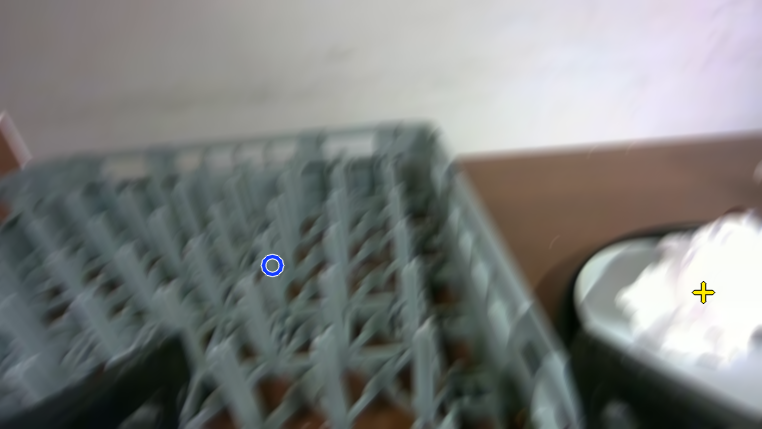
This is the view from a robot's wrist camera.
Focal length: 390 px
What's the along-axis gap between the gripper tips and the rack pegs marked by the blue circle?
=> About 0.202 m
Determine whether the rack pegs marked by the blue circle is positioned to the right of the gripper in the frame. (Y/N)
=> N
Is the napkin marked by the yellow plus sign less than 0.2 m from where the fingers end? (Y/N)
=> N
